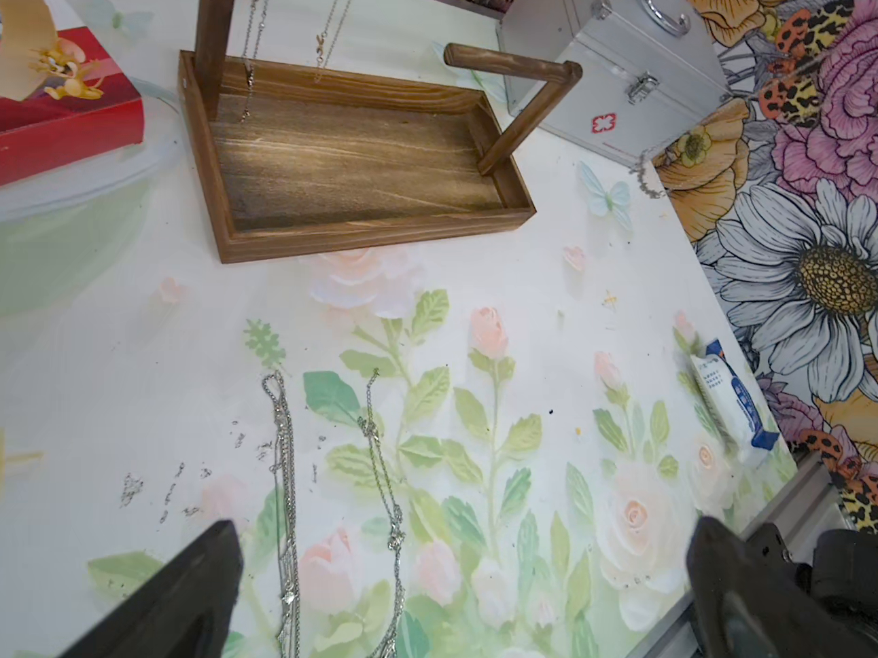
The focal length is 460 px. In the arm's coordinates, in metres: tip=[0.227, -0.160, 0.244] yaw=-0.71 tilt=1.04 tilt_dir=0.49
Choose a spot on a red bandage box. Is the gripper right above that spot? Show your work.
Red bandage box: pixel (11, 88)
Going straight down, the gripper lands at: (262, 540)
Offset right in the image ≈ -0.183 m
Offset up in the image ≈ 0.217 m
Image right, in the arm's axes = (cos(yaw), sin(yaw)) = (cos(-0.71), sin(-0.71)) = (0.758, -0.652)
Image up, in the arm's axes = (-sin(yaw), cos(yaw)) = (0.652, 0.758)
Move = offset right × image right + offset up × image up = -0.183 × (0.758, -0.652) + 0.217 × (0.652, 0.758) = (0.003, 0.284) m
Target = tip + move = (0.227, -0.160) + (0.003, 0.284) = (0.230, 0.124) m
Distance to move = √(0.003² + 0.284²) = 0.284 m
Lined up (within 0.02 m)? 0.284 ≥ 0.02, so no
